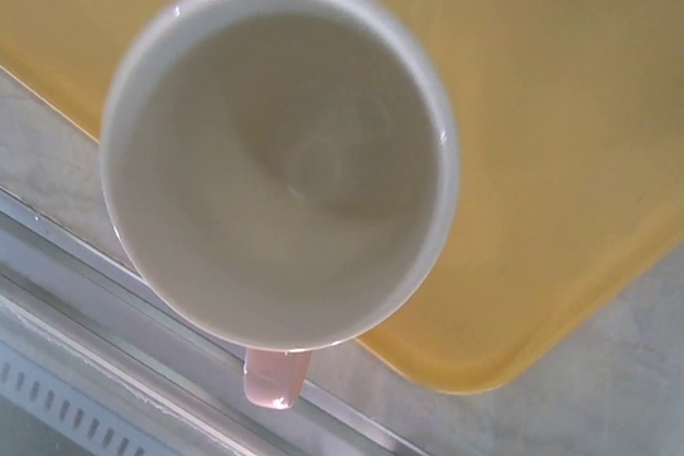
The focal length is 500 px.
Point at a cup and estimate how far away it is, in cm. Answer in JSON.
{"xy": [280, 167], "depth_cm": 20.7}
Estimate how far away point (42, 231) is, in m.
0.255
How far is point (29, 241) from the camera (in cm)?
26.0
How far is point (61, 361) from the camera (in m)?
0.287
